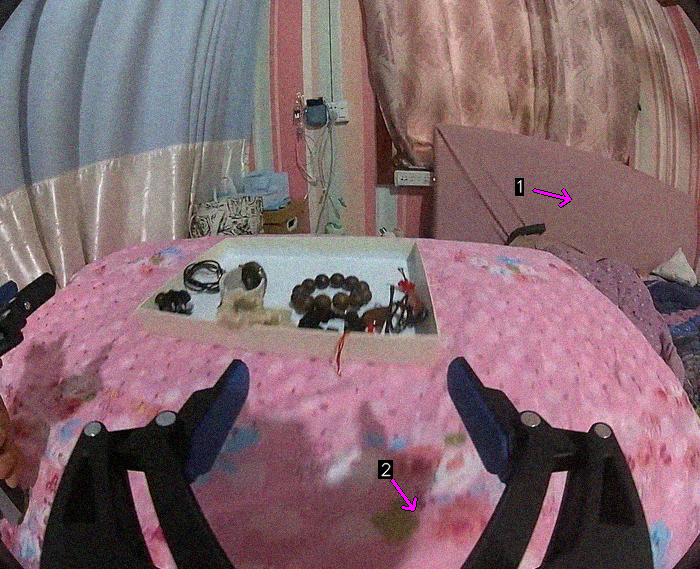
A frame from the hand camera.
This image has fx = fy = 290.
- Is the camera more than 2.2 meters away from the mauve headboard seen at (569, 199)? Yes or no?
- no
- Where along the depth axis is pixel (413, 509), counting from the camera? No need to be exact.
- roughly 0.13 meters
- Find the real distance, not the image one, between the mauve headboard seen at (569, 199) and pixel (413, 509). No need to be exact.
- roughly 1.28 meters
